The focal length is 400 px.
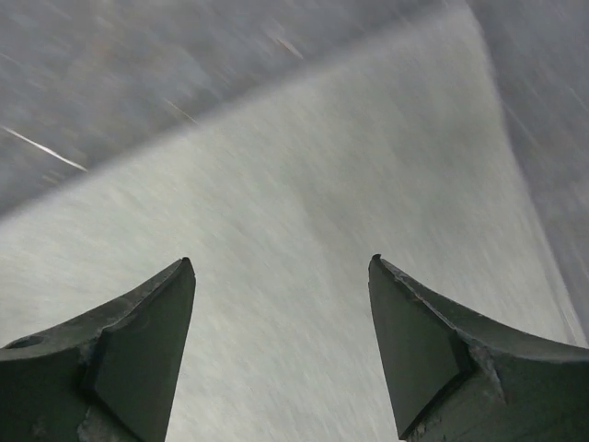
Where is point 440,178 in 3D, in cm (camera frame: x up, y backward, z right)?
(2.0, -18.6, 6.7)

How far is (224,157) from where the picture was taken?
0.214 m

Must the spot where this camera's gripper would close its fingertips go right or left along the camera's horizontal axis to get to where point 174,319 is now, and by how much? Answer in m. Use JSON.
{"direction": "left", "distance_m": 0.032}

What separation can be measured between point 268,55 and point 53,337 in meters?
0.168

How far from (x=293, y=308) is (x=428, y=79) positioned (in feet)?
0.427

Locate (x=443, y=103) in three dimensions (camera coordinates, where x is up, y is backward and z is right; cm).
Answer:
(5.3, -18.2, 6.7)

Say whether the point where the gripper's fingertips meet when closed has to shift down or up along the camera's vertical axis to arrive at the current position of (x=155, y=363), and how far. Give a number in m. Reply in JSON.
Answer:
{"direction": "down", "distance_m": 0.020}

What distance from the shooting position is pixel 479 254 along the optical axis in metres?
0.185

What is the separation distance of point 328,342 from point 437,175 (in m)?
0.100

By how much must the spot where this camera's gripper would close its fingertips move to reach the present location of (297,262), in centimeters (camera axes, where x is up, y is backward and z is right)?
(-0.5, -6.0, 0.7)

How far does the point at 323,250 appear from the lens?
0.204 metres

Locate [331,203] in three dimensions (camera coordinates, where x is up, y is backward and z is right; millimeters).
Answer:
(9, -201, 19)

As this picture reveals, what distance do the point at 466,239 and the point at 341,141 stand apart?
0.074 metres

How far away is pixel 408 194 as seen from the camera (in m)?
0.190

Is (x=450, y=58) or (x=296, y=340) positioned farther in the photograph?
(x=296, y=340)

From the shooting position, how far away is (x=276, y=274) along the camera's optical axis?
0.698ft

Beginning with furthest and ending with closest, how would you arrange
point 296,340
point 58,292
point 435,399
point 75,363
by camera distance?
1. point 58,292
2. point 296,340
3. point 435,399
4. point 75,363

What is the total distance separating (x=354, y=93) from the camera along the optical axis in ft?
0.628

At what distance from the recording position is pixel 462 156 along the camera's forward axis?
18.2 cm

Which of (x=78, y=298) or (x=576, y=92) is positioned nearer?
(x=576, y=92)

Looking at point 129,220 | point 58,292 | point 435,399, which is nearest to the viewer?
point 435,399

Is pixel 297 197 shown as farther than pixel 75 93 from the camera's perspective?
No

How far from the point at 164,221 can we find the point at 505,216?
17.7cm

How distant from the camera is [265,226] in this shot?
8.32 inches

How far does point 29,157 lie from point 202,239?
0.132 meters

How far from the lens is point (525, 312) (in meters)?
0.182

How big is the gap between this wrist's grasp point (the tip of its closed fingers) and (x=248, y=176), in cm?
7.7
